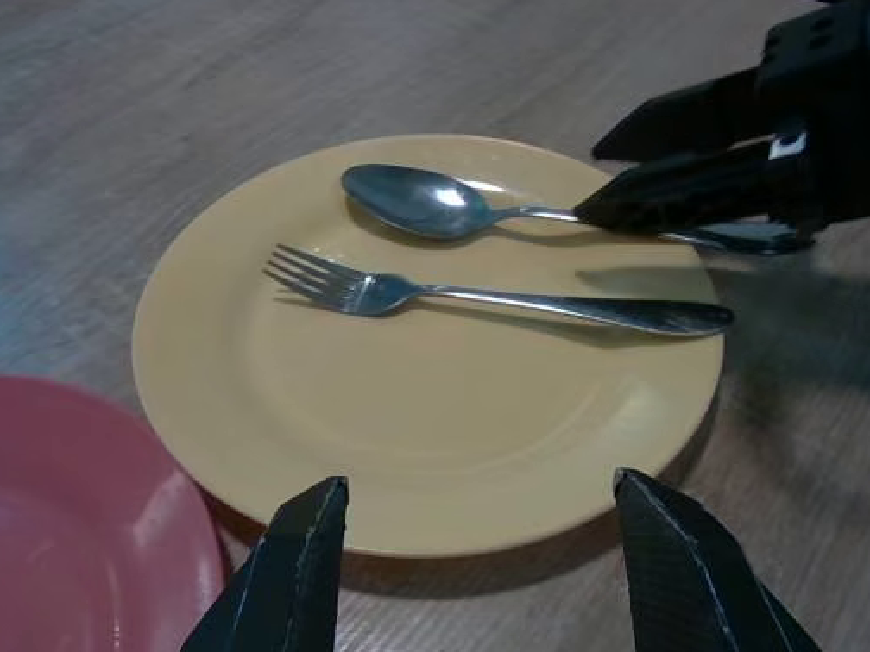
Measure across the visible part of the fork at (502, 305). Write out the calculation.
Actual size ≈ 18.1 cm
Edges: (264, 272), (712, 334)
Size in the image = √((712 - 264)² + (334 - 272)²) = 452 px
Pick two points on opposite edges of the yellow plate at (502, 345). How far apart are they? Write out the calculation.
Actual size ≈ 21.4 cm
Edges: (133, 345), (722, 345)
Size in the image = 722 - 133 = 589 px
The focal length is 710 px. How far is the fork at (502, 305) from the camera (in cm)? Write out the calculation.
Distance from the camera = focal length × actual size / size in the image = 710 × 18.1 / 452 = 28.4 cm
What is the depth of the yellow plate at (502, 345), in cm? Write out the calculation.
Distance from the camera = focal length × actual size / size in the image = 710 × 21.4 / 589 = 25.8 cm
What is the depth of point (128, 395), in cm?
28.0
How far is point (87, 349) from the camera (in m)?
0.298
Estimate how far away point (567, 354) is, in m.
0.271
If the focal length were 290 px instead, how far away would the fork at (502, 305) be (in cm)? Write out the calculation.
Distance from the camera = focal length × actual size / size in the image = 290 × 18.1 / 452 = 11.6 cm
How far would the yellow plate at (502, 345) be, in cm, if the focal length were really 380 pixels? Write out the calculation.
Distance from the camera = focal length × actual size / size in the image = 380 × 21.4 / 589 = 13.8 cm
